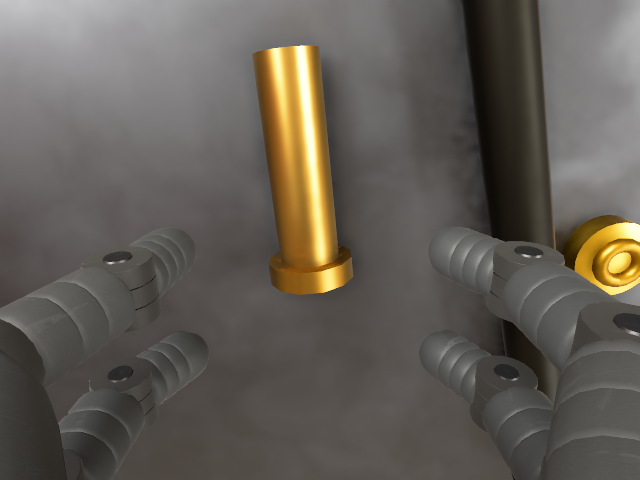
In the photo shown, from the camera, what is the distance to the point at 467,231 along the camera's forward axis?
0.12 m

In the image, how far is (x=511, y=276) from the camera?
0.328 feet

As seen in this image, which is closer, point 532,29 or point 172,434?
point 532,29

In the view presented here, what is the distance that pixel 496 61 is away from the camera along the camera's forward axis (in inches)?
6.41

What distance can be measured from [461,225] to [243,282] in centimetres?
11.8

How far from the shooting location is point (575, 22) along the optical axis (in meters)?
0.18

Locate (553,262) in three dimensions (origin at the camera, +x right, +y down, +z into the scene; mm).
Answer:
(55, 5, 99)

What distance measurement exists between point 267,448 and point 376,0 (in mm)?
259

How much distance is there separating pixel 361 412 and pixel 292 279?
12.4 centimetres

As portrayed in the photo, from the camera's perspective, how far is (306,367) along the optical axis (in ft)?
0.81

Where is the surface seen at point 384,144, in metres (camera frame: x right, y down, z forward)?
(0.031, -0.045, 0.199)

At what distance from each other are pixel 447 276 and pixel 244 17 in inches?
5.45

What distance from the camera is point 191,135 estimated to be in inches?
7.75

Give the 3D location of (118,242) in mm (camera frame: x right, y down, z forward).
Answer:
(-104, 1, 216)

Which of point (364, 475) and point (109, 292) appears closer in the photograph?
point (109, 292)

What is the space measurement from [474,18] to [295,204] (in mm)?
101

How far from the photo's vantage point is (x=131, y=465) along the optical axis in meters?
0.27

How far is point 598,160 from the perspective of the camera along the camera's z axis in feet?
0.67

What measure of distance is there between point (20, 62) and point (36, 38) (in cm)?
1.3

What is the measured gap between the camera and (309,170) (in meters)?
0.17

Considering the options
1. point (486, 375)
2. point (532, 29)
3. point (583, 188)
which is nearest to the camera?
point (486, 375)

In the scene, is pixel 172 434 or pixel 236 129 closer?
pixel 236 129

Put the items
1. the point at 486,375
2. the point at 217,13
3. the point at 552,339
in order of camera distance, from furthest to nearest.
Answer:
the point at 217,13 > the point at 486,375 > the point at 552,339
